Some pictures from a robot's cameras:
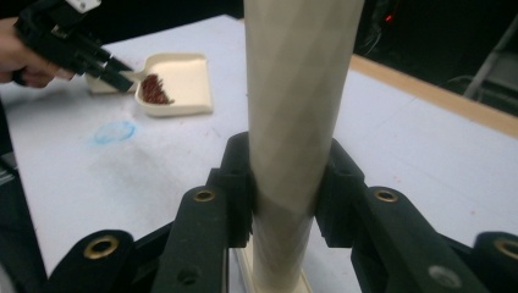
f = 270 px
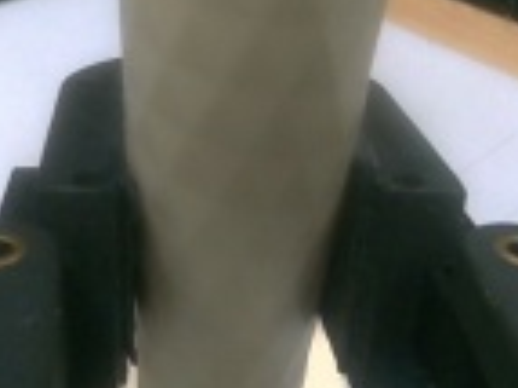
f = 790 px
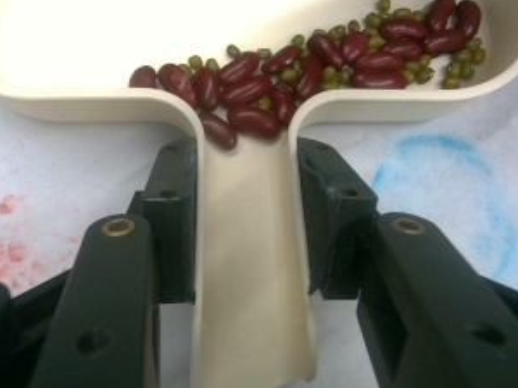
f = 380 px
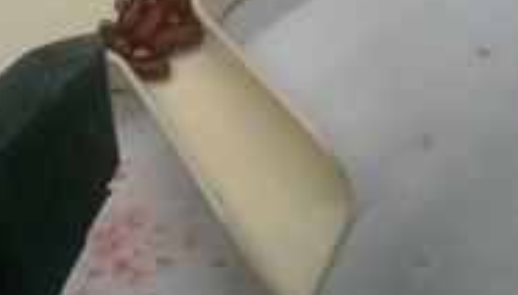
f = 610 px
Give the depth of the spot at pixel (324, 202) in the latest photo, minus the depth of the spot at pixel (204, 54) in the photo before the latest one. 25 mm
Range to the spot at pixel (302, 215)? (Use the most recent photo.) 141 mm
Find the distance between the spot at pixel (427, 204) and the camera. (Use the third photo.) 118 mm
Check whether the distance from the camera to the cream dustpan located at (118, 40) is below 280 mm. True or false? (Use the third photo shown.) true
